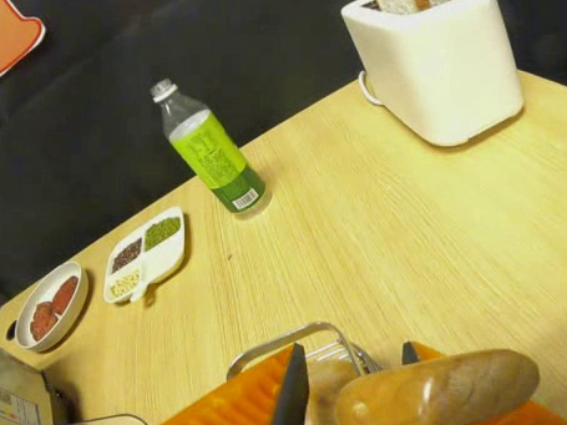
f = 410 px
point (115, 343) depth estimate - 44.3 cm
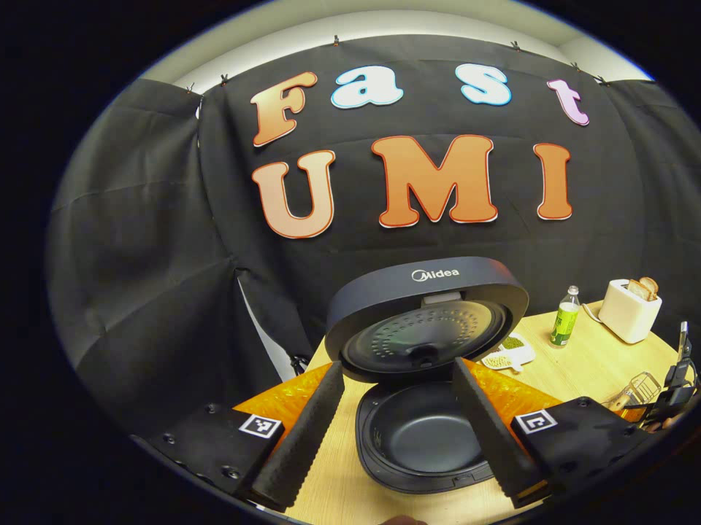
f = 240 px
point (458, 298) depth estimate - 17.0 cm
